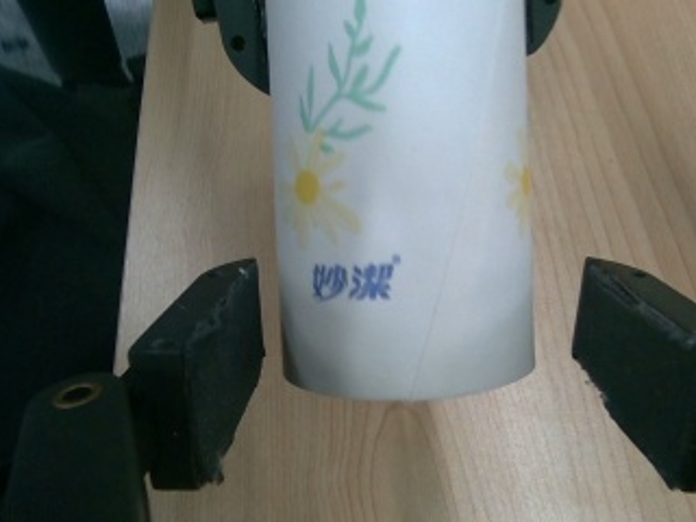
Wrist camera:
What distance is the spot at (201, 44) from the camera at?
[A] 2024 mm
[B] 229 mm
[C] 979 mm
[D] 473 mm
B
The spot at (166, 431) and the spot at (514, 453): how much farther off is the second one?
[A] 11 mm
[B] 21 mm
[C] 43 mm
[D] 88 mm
D
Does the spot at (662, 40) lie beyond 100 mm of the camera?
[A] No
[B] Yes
B
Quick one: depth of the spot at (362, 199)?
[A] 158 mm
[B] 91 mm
B
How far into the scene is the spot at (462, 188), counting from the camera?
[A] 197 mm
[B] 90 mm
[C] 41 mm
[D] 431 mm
B
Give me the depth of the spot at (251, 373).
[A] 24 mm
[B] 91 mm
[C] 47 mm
B
